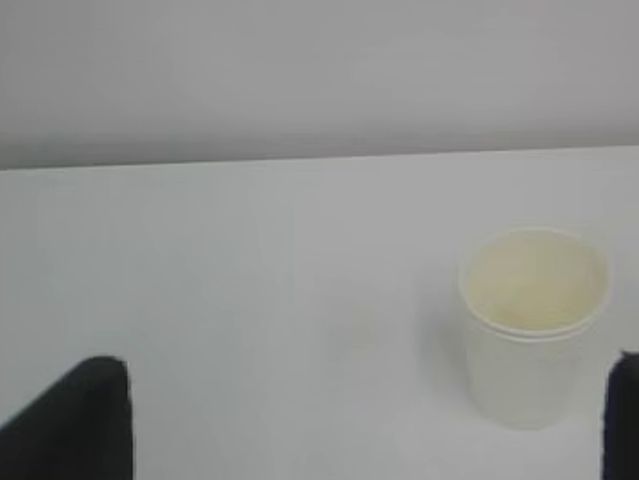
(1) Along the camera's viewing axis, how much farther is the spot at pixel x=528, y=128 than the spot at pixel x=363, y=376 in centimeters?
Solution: My estimate is 16.9 centimeters.
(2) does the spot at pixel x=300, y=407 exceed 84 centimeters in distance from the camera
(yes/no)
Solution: no
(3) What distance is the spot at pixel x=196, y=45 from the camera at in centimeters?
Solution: Roughly 61.8 centimeters from the viewpoint.
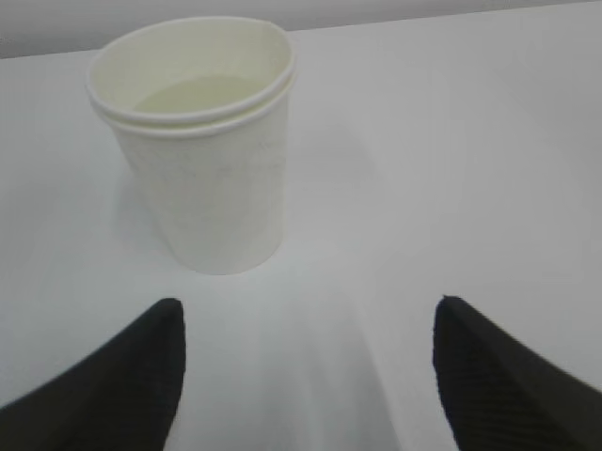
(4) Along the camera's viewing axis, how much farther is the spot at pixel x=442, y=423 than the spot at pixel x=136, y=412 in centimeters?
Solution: My estimate is 6.3 centimeters.
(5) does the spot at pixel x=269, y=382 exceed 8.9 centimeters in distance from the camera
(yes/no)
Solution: yes
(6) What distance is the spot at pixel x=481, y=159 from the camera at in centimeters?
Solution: Roughly 25.9 centimeters from the viewpoint.
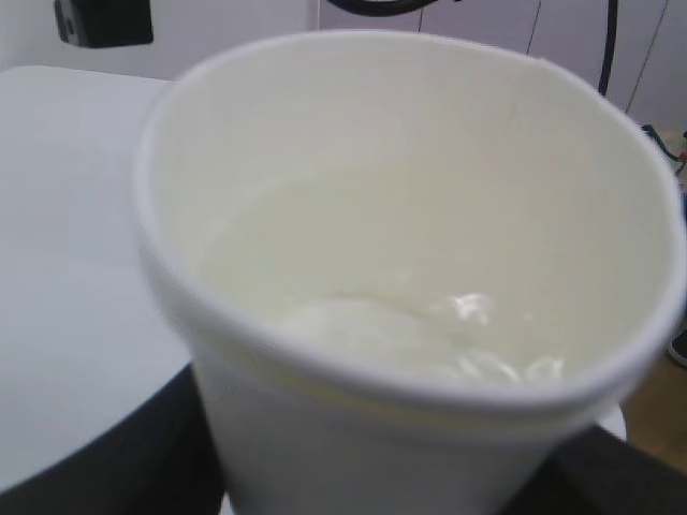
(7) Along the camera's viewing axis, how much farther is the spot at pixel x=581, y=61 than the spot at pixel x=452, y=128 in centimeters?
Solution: My estimate is 157.4 centimeters.
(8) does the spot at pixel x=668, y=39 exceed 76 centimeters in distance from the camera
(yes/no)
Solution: yes
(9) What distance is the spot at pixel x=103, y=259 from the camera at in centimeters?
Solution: Roughly 32.9 centimeters from the viewpoint.
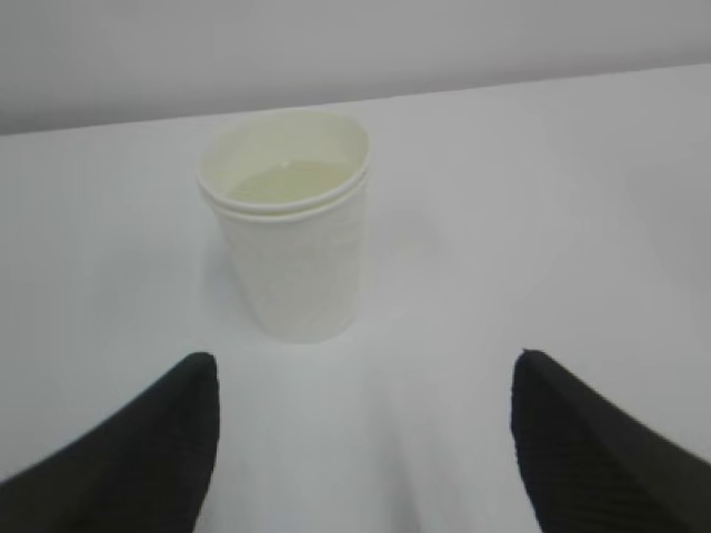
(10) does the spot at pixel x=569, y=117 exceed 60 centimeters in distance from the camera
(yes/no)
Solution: no
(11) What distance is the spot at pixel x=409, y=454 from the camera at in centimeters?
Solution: Roughly 21.3 centimeters from the viewpoint.
